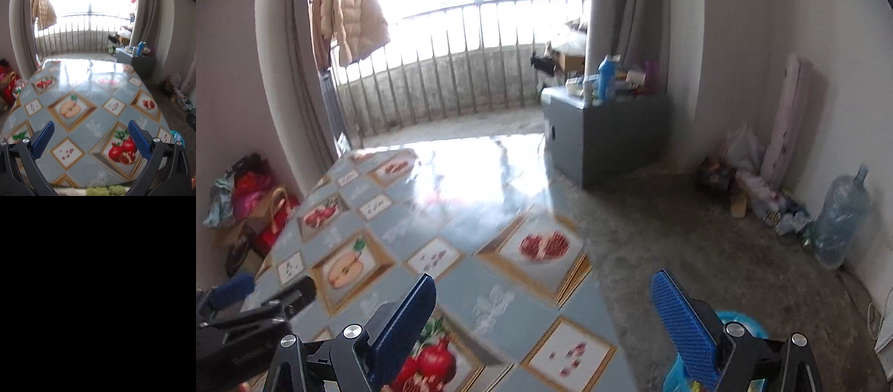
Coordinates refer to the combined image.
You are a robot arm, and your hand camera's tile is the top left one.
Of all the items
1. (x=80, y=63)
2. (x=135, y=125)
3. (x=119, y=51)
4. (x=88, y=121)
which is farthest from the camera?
(x=119, y=51)

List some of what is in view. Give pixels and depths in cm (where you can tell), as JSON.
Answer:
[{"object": "table", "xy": [91, 96], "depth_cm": 33.7}, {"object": "basket", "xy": [179, 138]}]

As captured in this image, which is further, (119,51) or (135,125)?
(119,51)

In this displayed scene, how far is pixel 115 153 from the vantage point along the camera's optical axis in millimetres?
196

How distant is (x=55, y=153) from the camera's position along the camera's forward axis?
0.183 metres

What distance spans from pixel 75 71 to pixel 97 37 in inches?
79.29

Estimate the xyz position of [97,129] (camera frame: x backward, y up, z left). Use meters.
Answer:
(-0.244, -0.086, 0.001)

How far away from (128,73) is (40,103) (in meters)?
0.446

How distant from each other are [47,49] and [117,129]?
256.8 cm

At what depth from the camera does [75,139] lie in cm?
21.9

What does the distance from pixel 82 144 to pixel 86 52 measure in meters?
2.292

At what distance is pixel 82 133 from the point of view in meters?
0.233

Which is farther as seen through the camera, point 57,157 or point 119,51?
point 119,51

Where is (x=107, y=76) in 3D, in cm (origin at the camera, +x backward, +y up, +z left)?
(-43.9, 10.4, -4.5)

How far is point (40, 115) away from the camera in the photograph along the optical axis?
25.7 cm

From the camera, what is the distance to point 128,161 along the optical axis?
17.9 centimetres

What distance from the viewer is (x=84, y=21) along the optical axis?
1.618 meters

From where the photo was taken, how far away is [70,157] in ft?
0.598
